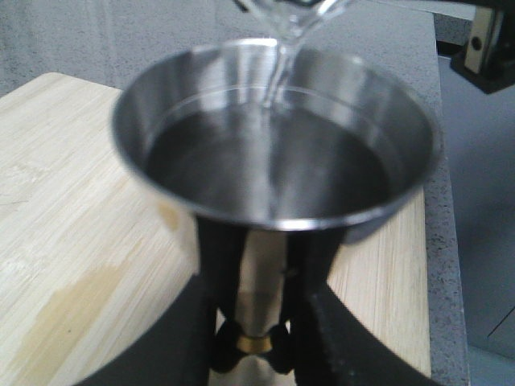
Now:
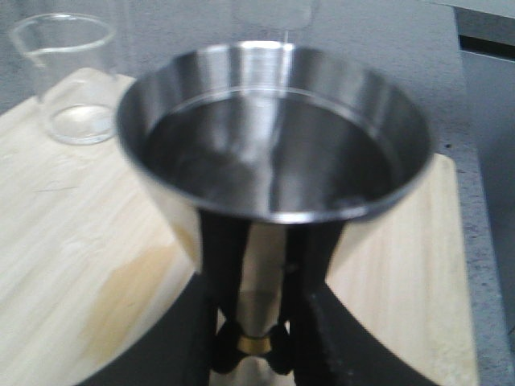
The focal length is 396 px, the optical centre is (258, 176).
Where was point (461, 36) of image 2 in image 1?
[439, 42]
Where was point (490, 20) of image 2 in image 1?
[470, 26]
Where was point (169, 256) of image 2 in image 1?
[117, 275]
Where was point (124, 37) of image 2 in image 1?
[95, 42]
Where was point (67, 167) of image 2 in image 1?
[18, 180]
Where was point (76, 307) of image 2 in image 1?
[12, 332]
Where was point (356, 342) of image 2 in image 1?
on the gripper
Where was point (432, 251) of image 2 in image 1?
[394, 266]
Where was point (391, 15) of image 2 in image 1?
[371, 21]
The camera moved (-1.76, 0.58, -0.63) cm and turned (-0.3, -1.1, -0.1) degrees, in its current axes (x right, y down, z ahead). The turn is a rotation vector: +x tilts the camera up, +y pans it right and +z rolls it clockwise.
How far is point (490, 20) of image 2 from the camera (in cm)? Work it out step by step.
In image 1: (470, 26)
Lens distortion: small
Corrected for the turn = (470, 26) rotated by (0.3, 1.1, 0.1) degrees = (481, 22)
Disparity in x = 481 - 490 = -9 px, too small to triangulate
Estimated depth ~ 56.7 cm
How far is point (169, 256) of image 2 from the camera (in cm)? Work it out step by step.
In image 1: (117, 275)
Lens distortion: small
Corrected for the turn = (117, 275) rotated by (0.3, 1.1, 0.1) degrees = (126, 272)
Disparity in x = 126 - 169 = -43 px
Pixels from centre = 126 - 258 = -132 px
Depth = (focal length * move right - pixels from centre * move ahead) / disparity = (396 * (-1.76) - (-132) * (-0.63)) / (-43) = (-696.96 - 83.16) / (-43) = -780.12 / (-43) = 18.1 cm
